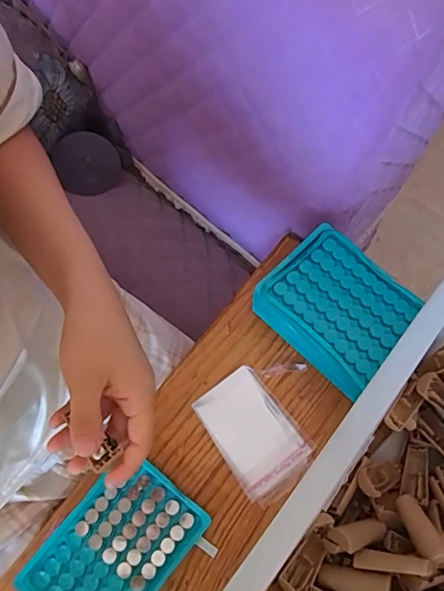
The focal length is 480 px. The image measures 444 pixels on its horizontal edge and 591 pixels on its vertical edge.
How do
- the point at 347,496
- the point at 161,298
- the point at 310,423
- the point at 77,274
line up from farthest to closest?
the point at 161,298 → the point at 310,423 → the point at 347,496 → the point at 77,274

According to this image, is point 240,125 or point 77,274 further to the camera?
point 240,125

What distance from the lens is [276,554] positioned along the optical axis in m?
0.276

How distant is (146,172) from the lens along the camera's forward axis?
62.4 cm

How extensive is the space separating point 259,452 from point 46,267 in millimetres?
235

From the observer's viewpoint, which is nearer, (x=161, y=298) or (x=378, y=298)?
(x=378, y=298)

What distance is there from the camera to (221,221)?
0.587 m

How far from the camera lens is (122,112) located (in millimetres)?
565

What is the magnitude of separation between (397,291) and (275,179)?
0.156 meters

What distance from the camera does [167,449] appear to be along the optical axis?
41.7 centimetres

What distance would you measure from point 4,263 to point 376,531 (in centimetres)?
36.1

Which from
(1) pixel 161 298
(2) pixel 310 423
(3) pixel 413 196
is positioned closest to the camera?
(2) pixel 310 423

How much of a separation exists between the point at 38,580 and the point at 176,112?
17.34 inches

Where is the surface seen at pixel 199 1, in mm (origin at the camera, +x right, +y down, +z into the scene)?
(-18, -235, 379)

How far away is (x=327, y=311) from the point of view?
1.314 feet

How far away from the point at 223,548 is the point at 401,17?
40.6 centimetres

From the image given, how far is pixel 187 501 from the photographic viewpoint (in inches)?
15.47

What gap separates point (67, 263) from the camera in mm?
326

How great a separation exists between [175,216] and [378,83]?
1.103 feet

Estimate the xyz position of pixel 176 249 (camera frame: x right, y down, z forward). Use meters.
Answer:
(-0.057, -0.057, 0.592)

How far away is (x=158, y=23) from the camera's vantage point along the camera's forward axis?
428 mm

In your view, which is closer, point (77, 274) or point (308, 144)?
point (77, 274)

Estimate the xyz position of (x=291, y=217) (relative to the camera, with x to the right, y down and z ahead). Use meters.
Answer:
(0.070, -0.079, 0.481)
